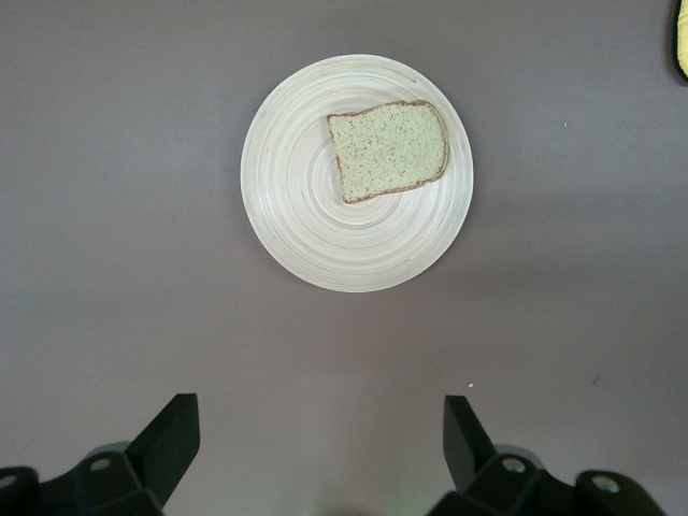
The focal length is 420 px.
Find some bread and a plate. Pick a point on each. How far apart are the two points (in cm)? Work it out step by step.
Bread: pixel (390, 145), depth ≈ 53.2 cm
Plate: pixel (367, 246), depth ≈ 58.0 cm
Difference across the image ≈ 13.0 cm
Depth difference = 58.0 − 53.2 = 4.8 cm
Distance = √(difference across the image² + depth difference²) = √(13.0² + 4.8²) = 13.9 cm
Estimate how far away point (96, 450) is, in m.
0.69
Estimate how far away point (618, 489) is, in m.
0.09
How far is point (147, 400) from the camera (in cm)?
66.2
